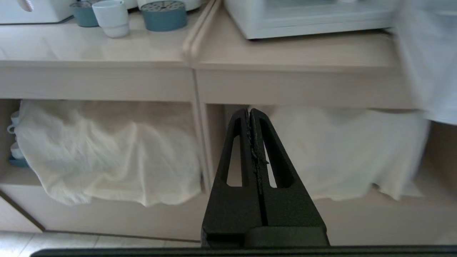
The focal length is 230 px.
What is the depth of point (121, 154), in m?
0.777
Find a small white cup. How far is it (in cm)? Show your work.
Pixel: (111, 18)
Endpoints: (98, 23), (127, 12)
Size in the image = √((127 − 98)² + (23 − 12)²) = 31 px
Real size ≈ 7.4 cm
Distance from the camera = focal length × real size / size in the image = 230 × 7.4 / 31 = 54.9 cm
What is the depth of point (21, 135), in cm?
82.1
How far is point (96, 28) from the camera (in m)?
0.634
